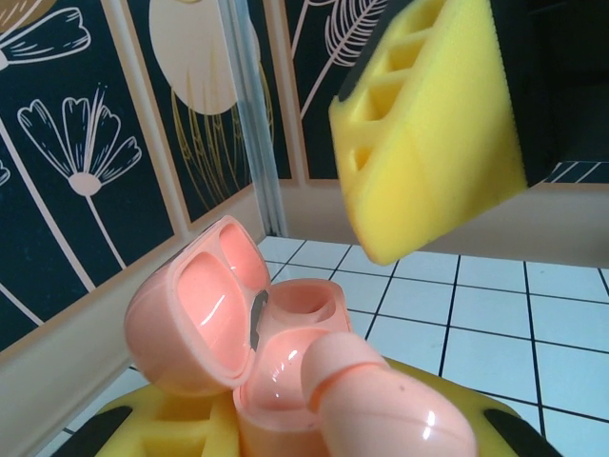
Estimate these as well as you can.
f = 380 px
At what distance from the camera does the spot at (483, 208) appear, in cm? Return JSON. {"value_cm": 9.1}
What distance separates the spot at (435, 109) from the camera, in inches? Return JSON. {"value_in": 2.9}
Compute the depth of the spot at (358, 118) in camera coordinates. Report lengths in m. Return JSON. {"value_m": 0.083}
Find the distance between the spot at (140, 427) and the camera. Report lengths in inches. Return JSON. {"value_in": 2.4}
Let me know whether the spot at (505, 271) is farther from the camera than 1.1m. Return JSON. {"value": false}
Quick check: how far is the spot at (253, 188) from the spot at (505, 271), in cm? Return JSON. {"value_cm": 52.0}
